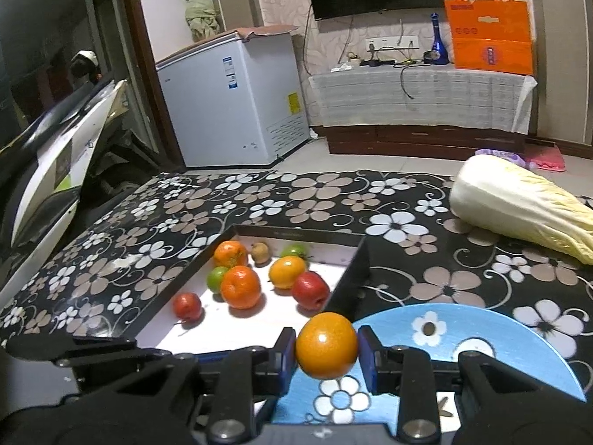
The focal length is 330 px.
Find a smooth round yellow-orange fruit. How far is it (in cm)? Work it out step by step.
Pixel: (328, 342)
Endpoints: (326, 312), (326, 379)
Apparent span = 379 - 312 = 67 px
Real span ≈ 2.8 cm
Distance from the camera = focal length · real span / apparent span = 330 · 2.8 / 67 = 13.8 cm
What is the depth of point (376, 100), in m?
1.62
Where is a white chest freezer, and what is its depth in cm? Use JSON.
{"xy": [232, 94], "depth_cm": 170.9}
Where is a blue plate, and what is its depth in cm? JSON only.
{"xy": [442, 330], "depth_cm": 23.9}
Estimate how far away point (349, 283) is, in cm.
28.6
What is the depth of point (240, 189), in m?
0.59
